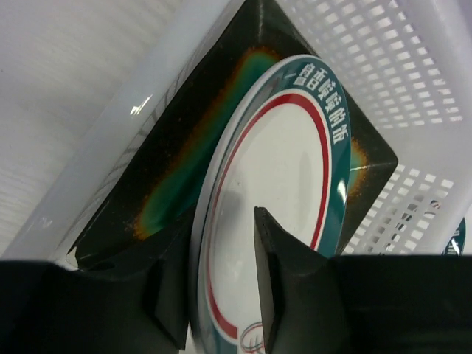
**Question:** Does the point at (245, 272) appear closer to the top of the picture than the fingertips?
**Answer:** no

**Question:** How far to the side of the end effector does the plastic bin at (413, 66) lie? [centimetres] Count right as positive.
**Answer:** 13.1

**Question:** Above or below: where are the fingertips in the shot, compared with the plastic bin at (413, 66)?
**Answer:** below

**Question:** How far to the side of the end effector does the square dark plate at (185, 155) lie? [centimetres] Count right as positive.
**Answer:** -2.7

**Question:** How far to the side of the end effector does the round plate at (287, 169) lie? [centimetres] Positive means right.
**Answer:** 3.9

